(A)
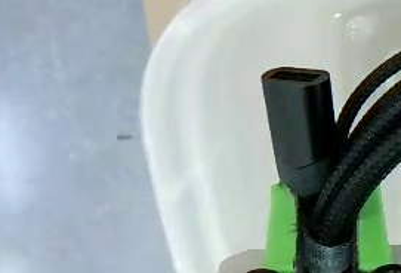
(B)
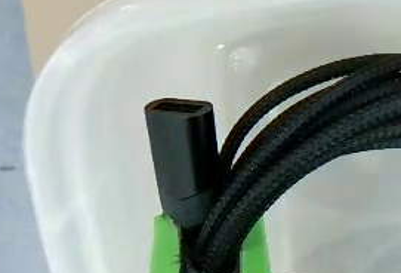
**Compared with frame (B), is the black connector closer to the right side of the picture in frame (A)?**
Yes

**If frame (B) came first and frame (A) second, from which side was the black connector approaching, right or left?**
Left

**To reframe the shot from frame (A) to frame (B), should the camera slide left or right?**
Right

